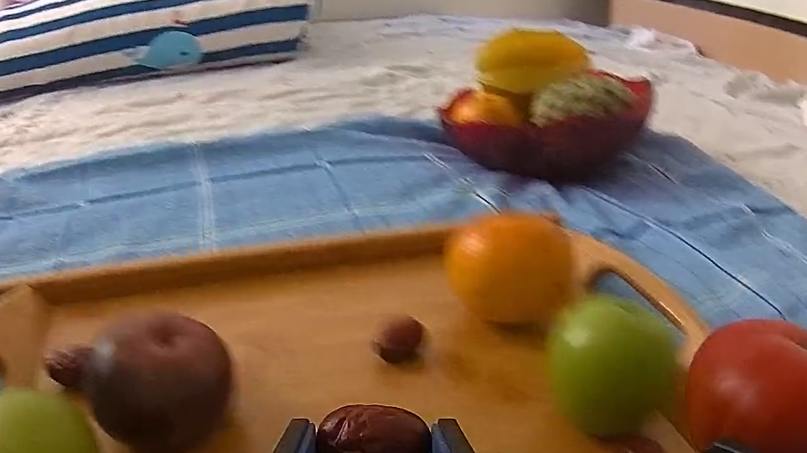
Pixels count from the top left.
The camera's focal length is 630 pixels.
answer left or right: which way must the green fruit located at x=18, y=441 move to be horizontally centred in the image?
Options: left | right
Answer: right
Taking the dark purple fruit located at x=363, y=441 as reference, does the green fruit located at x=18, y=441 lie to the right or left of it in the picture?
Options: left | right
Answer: left
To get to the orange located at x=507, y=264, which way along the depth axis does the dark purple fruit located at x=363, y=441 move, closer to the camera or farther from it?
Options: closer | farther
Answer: farther
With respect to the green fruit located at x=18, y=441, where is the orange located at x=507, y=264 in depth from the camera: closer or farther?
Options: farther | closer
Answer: farther
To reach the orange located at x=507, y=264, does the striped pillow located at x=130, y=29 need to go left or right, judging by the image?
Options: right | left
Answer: right
